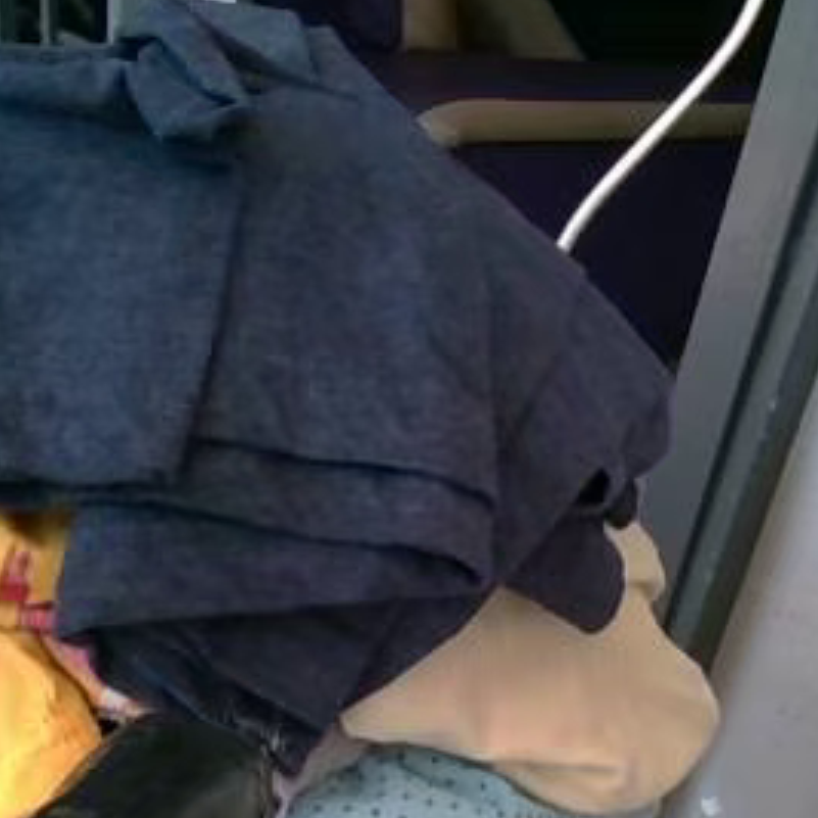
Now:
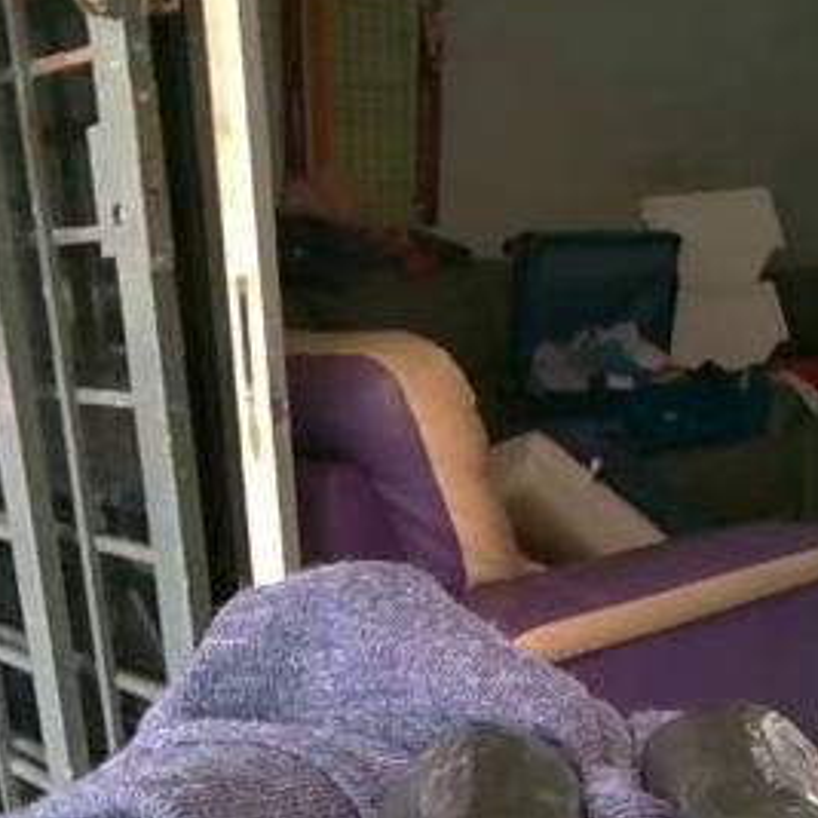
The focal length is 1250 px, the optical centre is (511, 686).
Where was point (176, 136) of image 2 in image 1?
out of view
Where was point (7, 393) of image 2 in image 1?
out of view
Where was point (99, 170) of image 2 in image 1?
out of view
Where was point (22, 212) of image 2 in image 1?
out of view
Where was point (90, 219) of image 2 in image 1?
out of view
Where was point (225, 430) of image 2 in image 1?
out of view
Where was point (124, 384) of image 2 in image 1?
out of view
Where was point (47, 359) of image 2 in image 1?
out of view
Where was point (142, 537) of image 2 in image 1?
out of view
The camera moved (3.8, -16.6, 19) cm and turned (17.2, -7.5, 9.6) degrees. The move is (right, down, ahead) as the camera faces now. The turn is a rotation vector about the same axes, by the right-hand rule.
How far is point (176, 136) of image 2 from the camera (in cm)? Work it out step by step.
Same point in image 1: out of view, so can't triangulate
Estimated depth ≈ 112.3 cm
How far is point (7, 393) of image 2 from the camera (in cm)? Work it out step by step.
Same point in image 1: out of view, so can't triangulate
Estimated depth ≈ 114.2 cm
